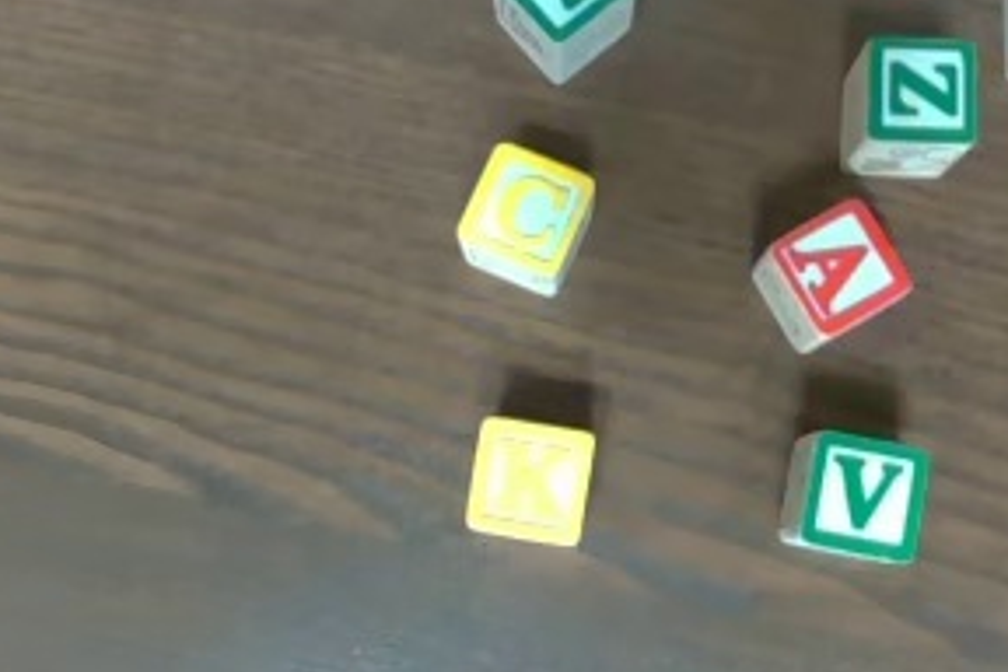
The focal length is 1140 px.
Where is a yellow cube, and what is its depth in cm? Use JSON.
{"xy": [526, 491], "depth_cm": 29.8}
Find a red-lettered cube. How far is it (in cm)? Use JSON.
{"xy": [831, 271], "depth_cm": 30.3}
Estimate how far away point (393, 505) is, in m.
0.329
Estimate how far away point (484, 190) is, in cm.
30.8
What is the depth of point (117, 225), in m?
0.342
